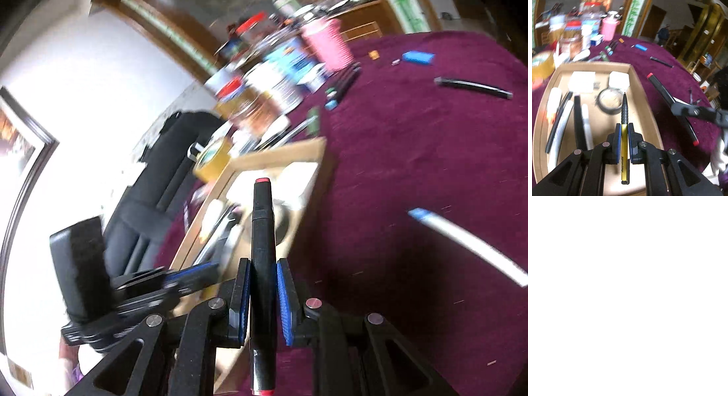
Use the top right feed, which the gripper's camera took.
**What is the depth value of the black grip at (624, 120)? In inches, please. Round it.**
5 inches.

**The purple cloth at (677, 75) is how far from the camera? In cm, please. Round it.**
43 centimeters.

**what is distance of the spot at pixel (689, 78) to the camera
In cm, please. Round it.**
48 centimeters.

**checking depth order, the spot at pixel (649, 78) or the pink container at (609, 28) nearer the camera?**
The spot at pixel (649, 78).

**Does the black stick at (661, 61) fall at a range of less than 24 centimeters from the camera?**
No.

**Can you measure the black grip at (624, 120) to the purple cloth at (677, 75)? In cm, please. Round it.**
43 centimeters.

